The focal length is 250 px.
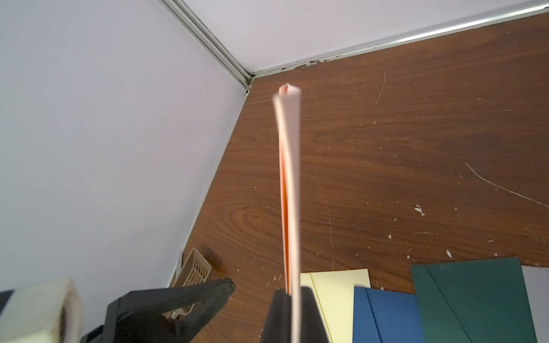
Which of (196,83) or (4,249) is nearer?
(4,249)

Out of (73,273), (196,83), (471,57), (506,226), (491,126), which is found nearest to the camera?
(506,226)

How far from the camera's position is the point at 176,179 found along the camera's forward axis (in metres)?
0.657

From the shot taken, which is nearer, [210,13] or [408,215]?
[408,215]

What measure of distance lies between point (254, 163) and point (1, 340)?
1.736 feet

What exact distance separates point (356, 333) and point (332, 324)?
0.114 feet

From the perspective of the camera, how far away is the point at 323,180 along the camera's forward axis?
475 millimetres

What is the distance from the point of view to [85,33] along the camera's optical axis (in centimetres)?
49.9

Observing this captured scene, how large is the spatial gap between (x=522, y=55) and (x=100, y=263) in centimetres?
85.1

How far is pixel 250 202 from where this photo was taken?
56.7cm

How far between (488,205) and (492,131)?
0.354 feet

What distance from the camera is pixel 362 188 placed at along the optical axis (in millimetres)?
428

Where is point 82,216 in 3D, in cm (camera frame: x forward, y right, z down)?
(52.0, -39.2, 8.4)

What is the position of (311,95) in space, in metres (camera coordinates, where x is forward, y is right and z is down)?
(0.598, 0.094, -0.176)

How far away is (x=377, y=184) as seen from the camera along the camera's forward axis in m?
0.415

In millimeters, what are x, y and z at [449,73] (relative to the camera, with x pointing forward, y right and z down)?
(411, 305, -159)

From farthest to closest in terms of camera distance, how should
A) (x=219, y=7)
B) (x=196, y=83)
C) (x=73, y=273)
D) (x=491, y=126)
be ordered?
(x=196, y=83), (x=219, y=7), (x=73, y=273), (x=491, y=126)

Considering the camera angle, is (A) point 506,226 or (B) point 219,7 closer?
(A) point 506,226

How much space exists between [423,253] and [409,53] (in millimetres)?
360

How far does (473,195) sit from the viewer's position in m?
0.333

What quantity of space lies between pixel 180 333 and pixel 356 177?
341 millimetres

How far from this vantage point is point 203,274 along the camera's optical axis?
0.525m

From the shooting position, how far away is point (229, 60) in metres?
0.734
